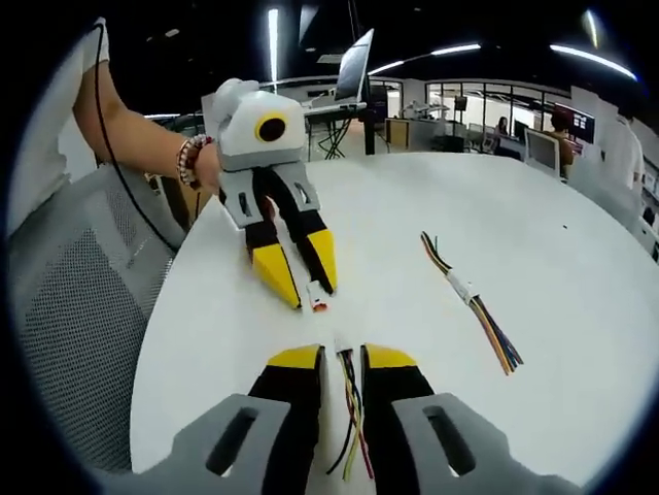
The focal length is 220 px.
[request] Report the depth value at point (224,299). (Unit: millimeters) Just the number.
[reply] 169
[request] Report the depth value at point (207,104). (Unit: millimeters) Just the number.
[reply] 4176
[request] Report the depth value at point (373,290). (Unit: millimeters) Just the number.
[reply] 169
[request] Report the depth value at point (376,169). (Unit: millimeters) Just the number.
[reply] 451
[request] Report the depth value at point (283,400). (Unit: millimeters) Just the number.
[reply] 65
